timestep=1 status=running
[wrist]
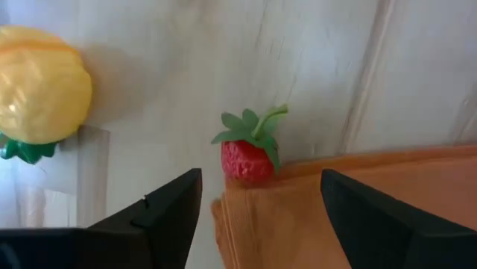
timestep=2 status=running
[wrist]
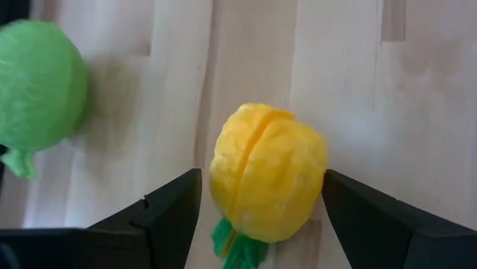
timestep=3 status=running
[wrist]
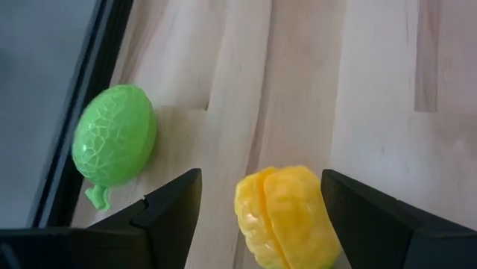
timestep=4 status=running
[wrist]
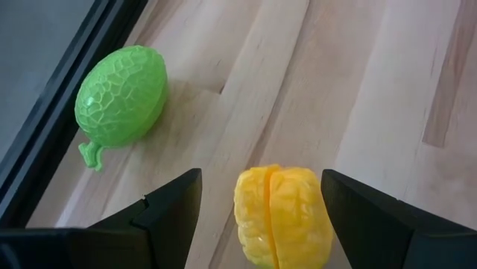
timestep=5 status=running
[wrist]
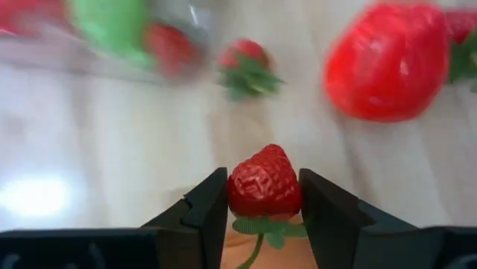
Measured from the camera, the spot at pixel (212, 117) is 17.5 centimeters away.
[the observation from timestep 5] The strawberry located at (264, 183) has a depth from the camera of 8.9 centimeters.
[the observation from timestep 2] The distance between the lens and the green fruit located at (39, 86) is 11.7 centimeters.
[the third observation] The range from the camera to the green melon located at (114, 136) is 14.3 centimeters.
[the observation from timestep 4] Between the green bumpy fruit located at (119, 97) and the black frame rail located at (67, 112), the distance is 6.9 centimeters.
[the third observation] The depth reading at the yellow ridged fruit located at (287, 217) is 11.0 centimeters.
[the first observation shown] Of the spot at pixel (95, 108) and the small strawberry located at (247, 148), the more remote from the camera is the spot at pixel (95, 108).
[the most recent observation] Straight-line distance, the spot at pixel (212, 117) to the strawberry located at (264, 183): 9.5 centimeters.
